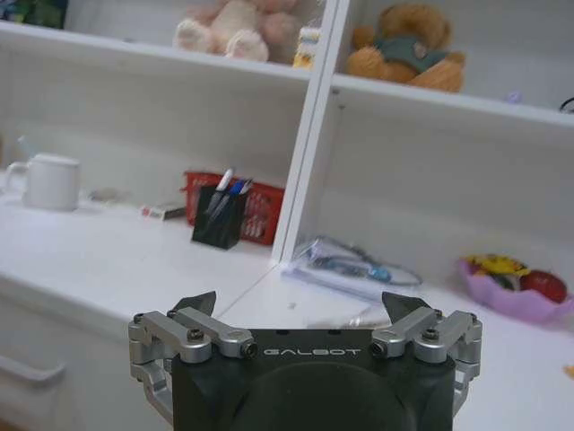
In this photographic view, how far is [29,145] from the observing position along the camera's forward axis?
3.488ft

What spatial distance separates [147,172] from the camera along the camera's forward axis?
0.974 metres

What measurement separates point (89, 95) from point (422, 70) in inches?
34.82

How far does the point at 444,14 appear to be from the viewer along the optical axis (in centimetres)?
75.6

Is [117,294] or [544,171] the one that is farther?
[544,171]

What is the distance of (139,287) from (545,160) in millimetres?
823

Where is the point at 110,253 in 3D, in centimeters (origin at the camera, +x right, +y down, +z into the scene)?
(-25.4, 5.2, 51.6)

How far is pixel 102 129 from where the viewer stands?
99.5 cm

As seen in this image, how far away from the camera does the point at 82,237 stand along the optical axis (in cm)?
55.2

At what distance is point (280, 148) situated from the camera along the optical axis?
87.9 centimetres

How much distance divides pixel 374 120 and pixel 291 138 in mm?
200

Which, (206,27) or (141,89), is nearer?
(206,27)

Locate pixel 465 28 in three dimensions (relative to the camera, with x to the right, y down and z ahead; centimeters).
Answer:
(39.2, -40.9, 75.0)

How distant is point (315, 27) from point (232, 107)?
0.299m

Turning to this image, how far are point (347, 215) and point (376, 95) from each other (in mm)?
318

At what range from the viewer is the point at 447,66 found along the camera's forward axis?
1.942 feet

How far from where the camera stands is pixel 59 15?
0.886m

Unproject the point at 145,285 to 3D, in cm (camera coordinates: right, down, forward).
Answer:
(-17.1, 8.4, 43.6)

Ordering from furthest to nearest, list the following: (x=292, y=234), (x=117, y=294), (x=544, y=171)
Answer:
(x=544, y=171), (x=292, y=234), (x=117, y=294)

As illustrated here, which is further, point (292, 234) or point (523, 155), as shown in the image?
point (523, 155)

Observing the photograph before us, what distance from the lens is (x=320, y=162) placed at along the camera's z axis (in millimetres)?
711

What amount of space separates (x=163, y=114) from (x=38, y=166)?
378 millimetres

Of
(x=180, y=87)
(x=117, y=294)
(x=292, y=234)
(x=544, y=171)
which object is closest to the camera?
(x=117, y=294)
